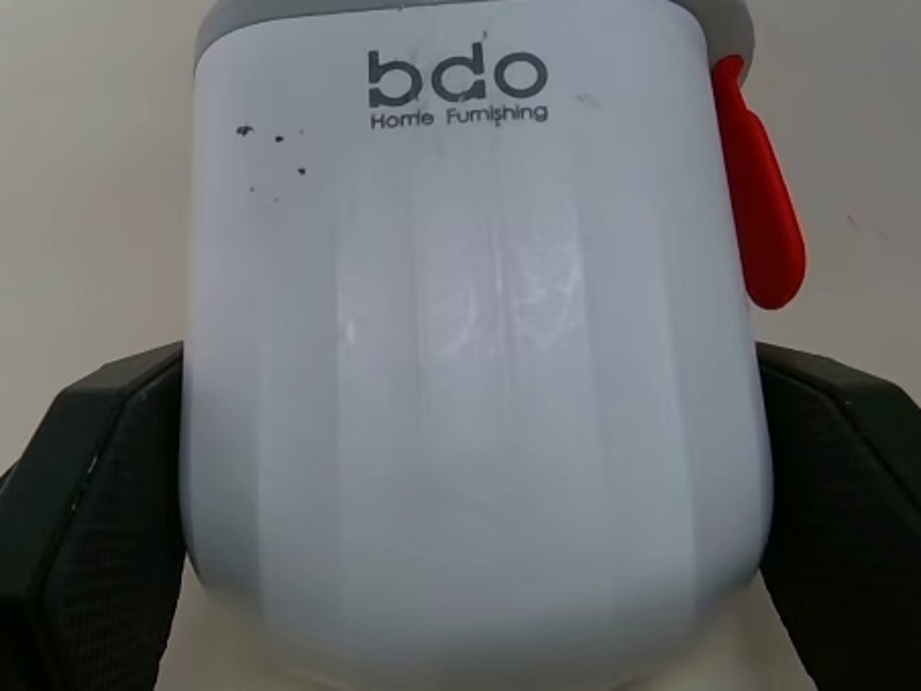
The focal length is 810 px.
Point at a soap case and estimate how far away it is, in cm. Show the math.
Location: (471, 345)
Edge pixels: (189, 308), (751, 330)
Size in the image = sqrt((751 - 189)**2 + (330 - 308)**2) = 562 px
Physical size ~ 5.7 cm
Depth = focal length * physical size / size in the image = 810 * 5.7 / 562 = 8.2 cm
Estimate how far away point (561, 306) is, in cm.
7.7
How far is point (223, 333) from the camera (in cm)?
8.0
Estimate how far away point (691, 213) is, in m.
0.08
